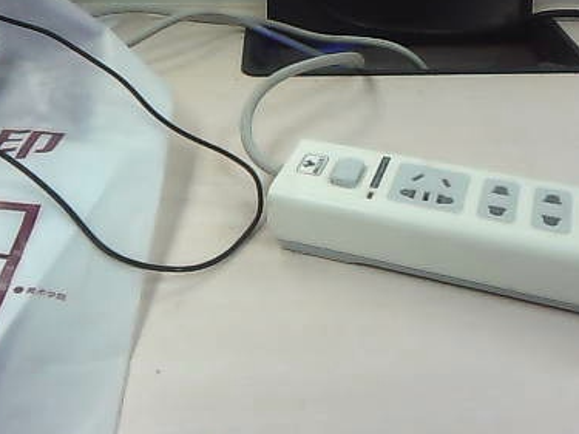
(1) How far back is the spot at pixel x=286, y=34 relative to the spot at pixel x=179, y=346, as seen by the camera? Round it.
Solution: The front-to-back separation from the spot at pixel x=179, y=346 back to the spot at pixel x=286, y=34 is 27 centimeters.
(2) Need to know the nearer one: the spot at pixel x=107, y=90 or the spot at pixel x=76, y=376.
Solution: Comparing how far the spot at pixel x=107, y=90 and the spot at pixel x=76, y=376 are from the camera, the nearer is the spot at pixel x=76, y=376.
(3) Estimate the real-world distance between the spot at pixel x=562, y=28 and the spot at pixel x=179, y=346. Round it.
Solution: In the real scene, the spot at pixel x=562, y=28 and the spot at pixel x=179, y=346 are separated by 45 centimeters, point to point.
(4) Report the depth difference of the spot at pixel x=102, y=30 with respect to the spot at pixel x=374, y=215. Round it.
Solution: The difference in camera distance, the spot at pixel x=102, y=30 minus the spot at pixel x=374, y=215, is 12 centimeters.
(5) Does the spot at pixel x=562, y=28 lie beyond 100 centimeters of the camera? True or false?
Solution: false
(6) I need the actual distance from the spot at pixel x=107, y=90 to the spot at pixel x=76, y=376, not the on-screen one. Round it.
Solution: In the real scene, the spot at pixel x=107, y=90 and the spot at pixel x=76, y=376 are separated by 19 centimeters, point to point.
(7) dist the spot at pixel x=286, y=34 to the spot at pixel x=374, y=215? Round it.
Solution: In the real scene, the spot at pixel x=286, y=34 and the spot at pixel x=374, y=215 are separated by 30 centimeters, point to point.
